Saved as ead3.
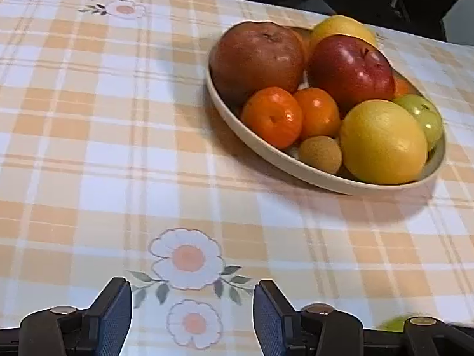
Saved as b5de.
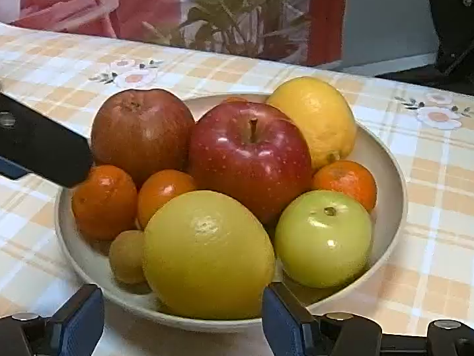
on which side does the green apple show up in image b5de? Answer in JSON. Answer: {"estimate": "right"}
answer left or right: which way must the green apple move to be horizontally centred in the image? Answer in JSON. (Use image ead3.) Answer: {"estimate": "left"}
